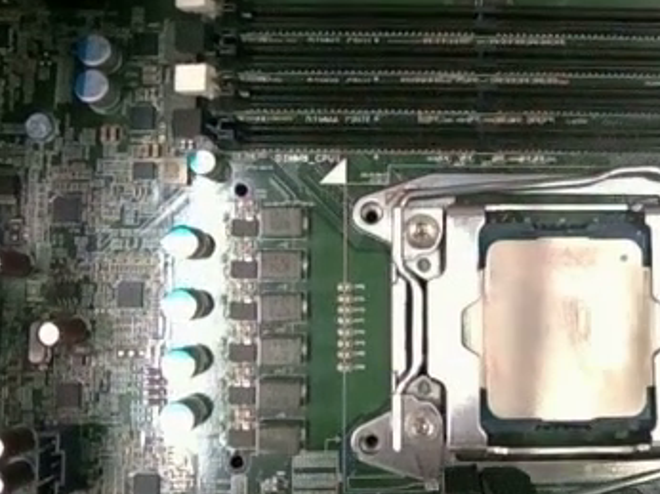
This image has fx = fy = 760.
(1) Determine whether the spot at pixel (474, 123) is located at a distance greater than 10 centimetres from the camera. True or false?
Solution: true
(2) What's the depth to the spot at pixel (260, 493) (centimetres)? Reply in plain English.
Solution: The spot at pixel (260, 493) sits about 18.9 centimetres away.
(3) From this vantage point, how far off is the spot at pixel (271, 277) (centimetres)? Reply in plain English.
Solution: The depth is 18.5 centimetres.
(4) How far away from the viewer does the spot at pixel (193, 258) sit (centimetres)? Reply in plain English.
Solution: Looks like 19.0 centimetres.
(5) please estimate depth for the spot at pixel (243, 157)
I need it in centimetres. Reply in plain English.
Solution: Approximately 19.2 centimetres.
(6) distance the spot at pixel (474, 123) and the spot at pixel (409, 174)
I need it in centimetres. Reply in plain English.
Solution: 2.1 centimetres or so.
